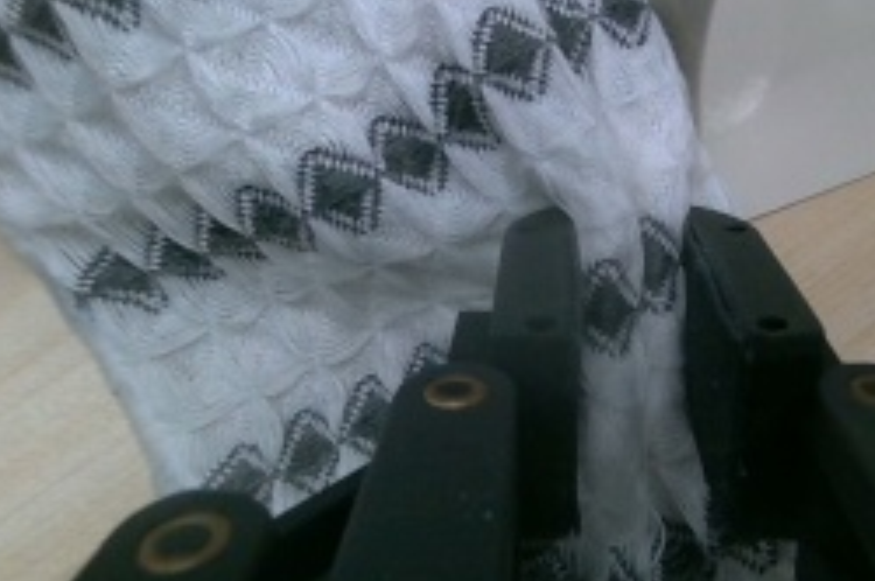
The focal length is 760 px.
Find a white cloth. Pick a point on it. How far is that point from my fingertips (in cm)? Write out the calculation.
Where the fingertips would meet: at (618, 274), depth ≈ 11.4 cm
White cloth: at (337, 134), depth ≈ 9.1 cm
Forward = object depth - fingertip depth = 9.1 - 11.4 = -2.3 cm
Right of the fingertips ≈ -3.5 cm
Down from the fingertips ≈ -1.8 cm
Distance = sqrt(forward^2 + right^2 + down^2) = sqrt((-2.3)^2 + (-3.5)^2 + (-1.8)^2) = 4.6 cm
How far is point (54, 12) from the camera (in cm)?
9.0
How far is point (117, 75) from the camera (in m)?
0.089
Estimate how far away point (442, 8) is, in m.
0.093
